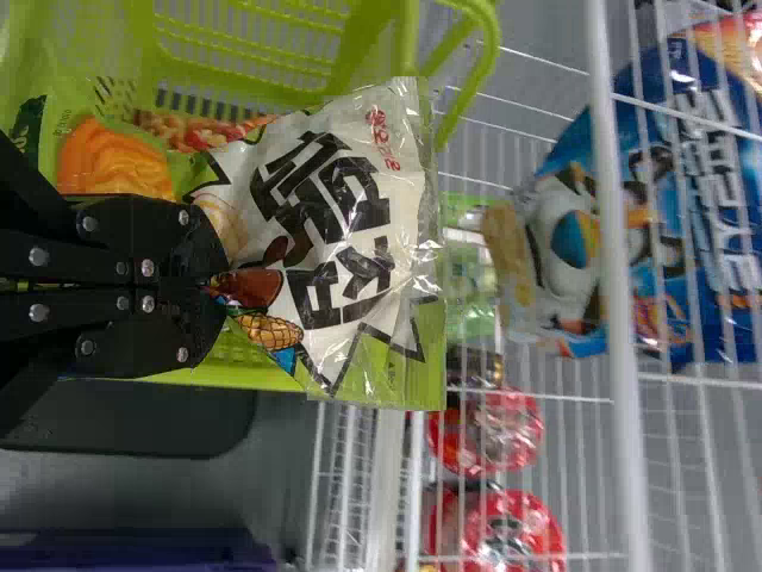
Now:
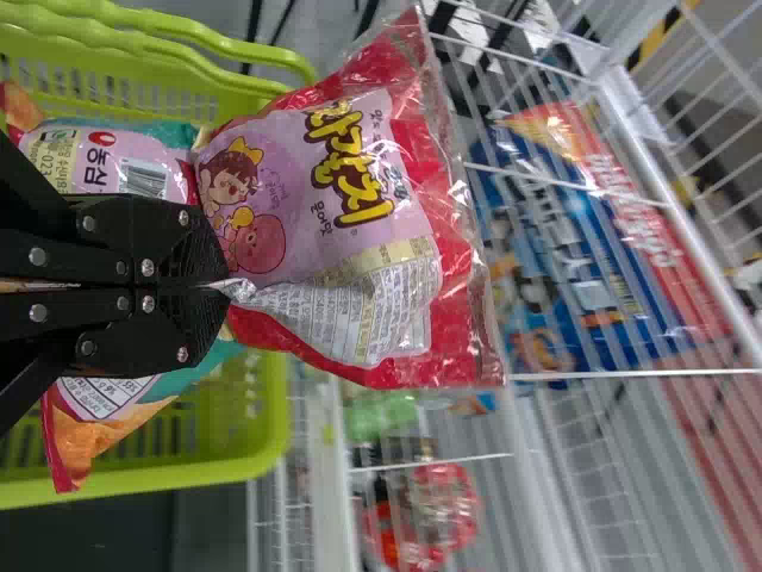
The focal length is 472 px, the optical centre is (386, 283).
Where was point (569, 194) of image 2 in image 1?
[754, 146]
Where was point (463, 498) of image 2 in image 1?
[528, 427]
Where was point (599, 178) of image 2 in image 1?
out of view
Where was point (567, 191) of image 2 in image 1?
[751, 142]
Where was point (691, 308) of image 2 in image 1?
out of view
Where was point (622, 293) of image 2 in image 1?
out of view
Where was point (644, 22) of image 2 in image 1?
out of view
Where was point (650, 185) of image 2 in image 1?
out of view
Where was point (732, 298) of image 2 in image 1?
out of view
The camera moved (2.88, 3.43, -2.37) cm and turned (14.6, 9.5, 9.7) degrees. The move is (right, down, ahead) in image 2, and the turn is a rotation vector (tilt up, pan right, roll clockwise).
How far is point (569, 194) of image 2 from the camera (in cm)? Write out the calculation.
Match in image 1: (754, 146)
Lens distortion: small
Corrected for the turn = (754, 146) rotated by (-14.6, -9.5, -9.7) degrees = (614, 232)
Disparity in x = 614 − 569 = 45 px
Pixels from centre = 614 − 386 = 228 px
Depth = (focal length × move right − pixels from centre × move ahead) ÷ disparity = (472 × 2.88 − 228 × (-2.37)) ÷ 45 = (1359.36 − (-540.36)) ÷ 45 = 1899.72 ÷ 45 = 42.2 cm
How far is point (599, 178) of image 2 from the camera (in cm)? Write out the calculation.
Match in image 1: out of view, so can't triangulate
Depth by eye ≈ 43.8 cm
